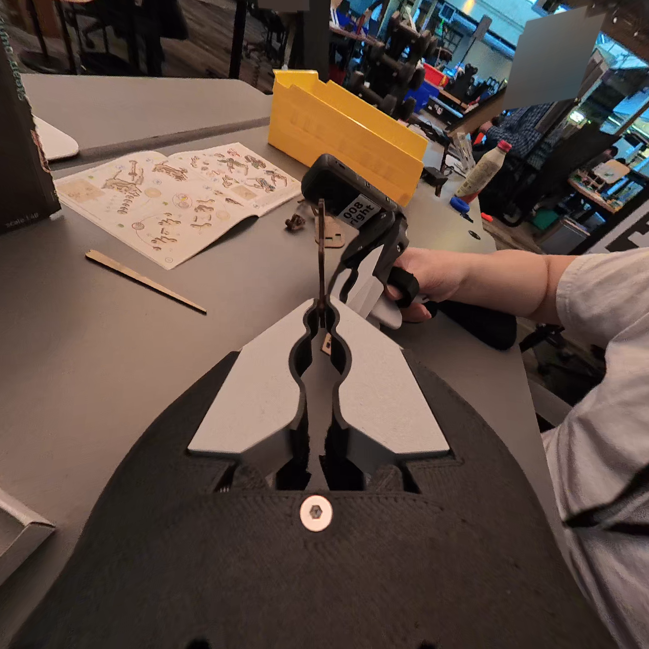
> Which has the larger distance to the camera, the point at <391, 133> or the point at <643, 322>?
the point at <391, 133>
> What's the depth of the point at <382, 1> in this frame?
4267 mm
> Camera distance of the point at <436, 414>?
73 mm
